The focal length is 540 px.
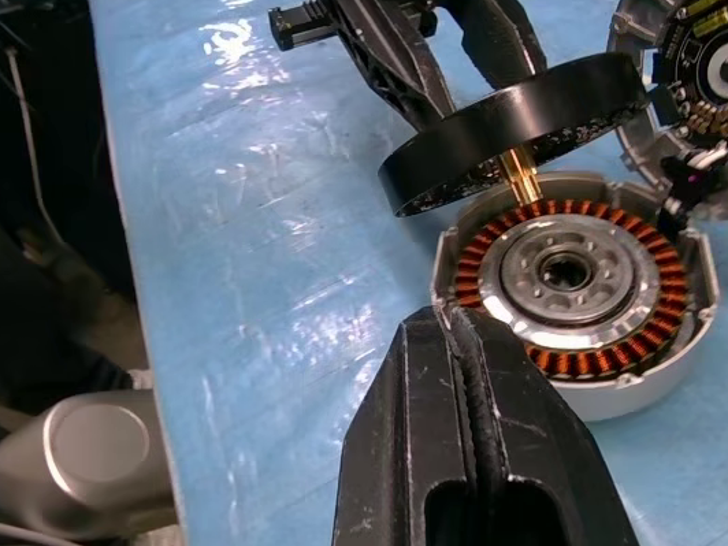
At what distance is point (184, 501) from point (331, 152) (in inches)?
7.64

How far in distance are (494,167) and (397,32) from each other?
0.170 ft

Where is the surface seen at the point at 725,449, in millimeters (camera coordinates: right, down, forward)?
(108, 53, 157)

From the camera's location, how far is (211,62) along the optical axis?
0.43 meters

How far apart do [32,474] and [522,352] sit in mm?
330

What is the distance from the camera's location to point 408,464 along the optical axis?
0.06 metres

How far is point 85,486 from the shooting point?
12.36 inches

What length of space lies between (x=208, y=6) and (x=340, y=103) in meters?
0.27

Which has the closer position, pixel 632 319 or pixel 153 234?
pixel 632 319

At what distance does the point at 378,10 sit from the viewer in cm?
16.9

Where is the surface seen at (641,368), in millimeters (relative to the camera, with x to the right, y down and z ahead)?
(83, 29, 158)

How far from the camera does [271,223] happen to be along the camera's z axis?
283 millimetres

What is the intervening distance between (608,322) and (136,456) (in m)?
0.31

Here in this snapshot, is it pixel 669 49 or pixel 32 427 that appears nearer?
pixel 669 49

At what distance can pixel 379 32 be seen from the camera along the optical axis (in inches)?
6.59

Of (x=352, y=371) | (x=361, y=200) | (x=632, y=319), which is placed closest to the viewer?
(x=632, y=319)

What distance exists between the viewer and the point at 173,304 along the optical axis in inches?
10.42

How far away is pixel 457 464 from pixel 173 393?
0.633 feet

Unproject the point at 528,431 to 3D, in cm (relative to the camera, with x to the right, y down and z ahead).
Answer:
(2.0, 1.9, 6.4)

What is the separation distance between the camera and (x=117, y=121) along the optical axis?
412mm

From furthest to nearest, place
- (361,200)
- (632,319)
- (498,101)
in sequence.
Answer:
1. (361,200)
2. (632,319)
3. (498,101)

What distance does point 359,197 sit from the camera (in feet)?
0.91

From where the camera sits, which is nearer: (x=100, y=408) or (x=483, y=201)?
(x=483, y=201)
